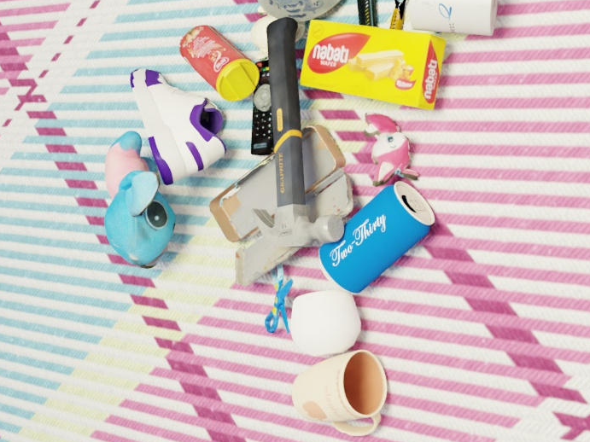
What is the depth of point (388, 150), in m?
0.978
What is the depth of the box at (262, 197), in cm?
108.1
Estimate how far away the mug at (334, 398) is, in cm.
100.5
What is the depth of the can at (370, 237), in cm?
99.5
